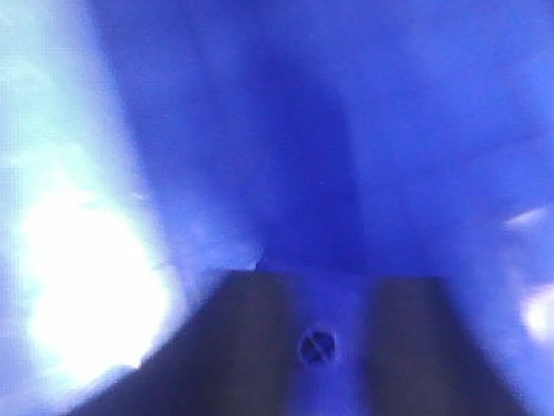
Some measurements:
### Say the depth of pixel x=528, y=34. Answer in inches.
Maybe 12.2in.

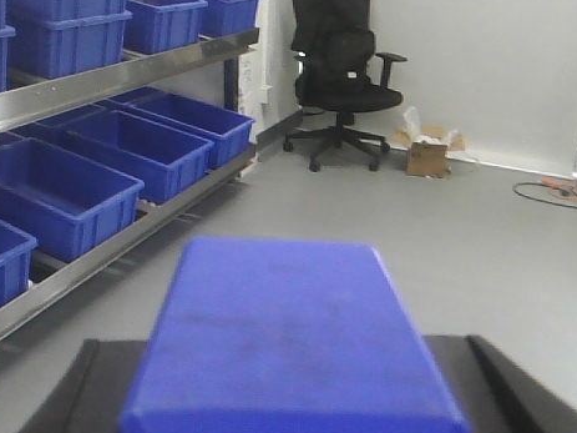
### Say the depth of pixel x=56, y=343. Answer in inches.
Maybe 70.3in.

